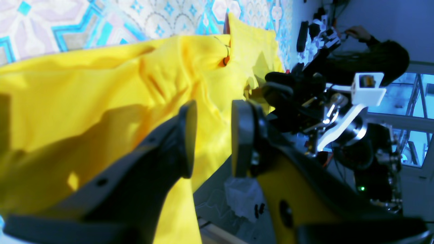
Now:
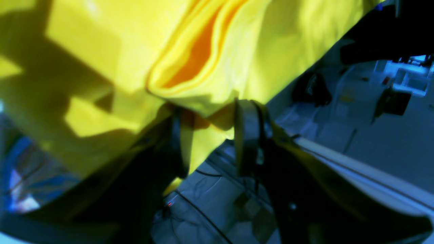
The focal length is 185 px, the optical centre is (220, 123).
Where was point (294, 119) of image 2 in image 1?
[242, 181]
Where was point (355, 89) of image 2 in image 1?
hidden
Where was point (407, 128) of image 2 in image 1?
hidden
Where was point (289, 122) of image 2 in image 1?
[237, 185]
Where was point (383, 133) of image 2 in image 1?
hidden
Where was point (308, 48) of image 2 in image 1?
[213, 161]
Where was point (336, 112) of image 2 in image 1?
hidden
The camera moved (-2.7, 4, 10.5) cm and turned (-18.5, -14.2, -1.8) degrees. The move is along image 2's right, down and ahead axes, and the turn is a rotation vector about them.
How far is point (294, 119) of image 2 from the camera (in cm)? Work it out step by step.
In image 1: (242, 181)
Lens distortion: small
With the camera's turn undone = (242, 181) rotated by (18.5, 14.2, 1.8) degrees = (288, 122)
Parallax in x = 288 − 294 = -6 px, too small to triangulate
Estimated depth ≈ 196.9 cm
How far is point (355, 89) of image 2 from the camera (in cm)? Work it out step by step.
In image 1: hidden, so can't triangulate
Estimated depth ≈ 197.3 cm
